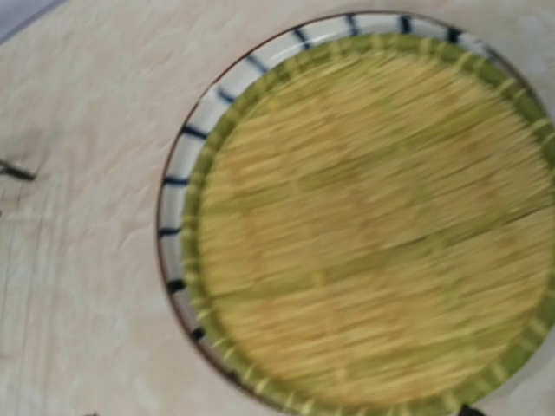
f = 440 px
Of pixel (x=160, y=126) and the striped plate at pixel (x=186, y=156), is the latter farther from the camera? (yes/no) No
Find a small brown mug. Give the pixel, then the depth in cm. I can't see the small brown mug here.
Tell me how far it is between pixel (x=206, y=386) and pixel (x=59, y=225). Give it in cm. Use a full sentence. distance from pixel (x=206, y=386) to pixel (x=59, y=225) is roughly 17.2 cm
Tell me the depth offset from pixel (x=493, y=340) to pixel (x=333, y=333). Give it in cm. Use a full sentence. Along the depth axis, pixel (x=333, y=333) lies beyond pixel (x=493, y=340) by 3.1 cm.
